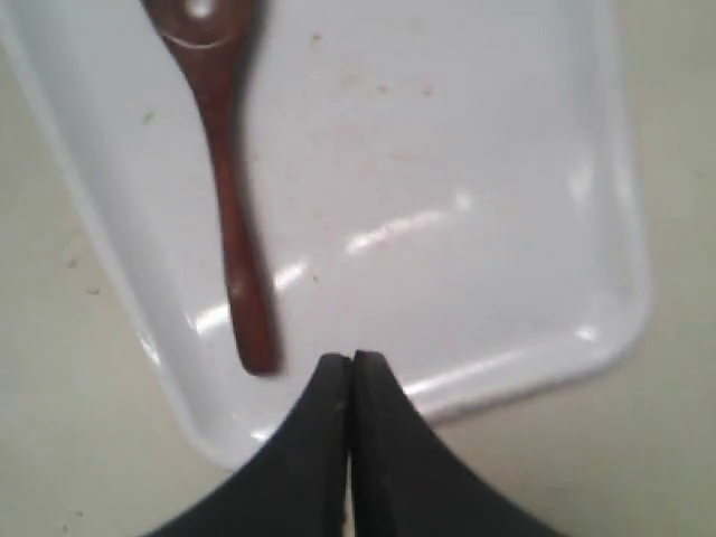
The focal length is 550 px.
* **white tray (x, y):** x=470, y=167
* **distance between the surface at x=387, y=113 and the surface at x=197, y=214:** 8.1 centimeters
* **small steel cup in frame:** N
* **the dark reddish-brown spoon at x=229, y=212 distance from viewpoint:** 20.7 centimeters
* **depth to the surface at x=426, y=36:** 19.4 centimeters
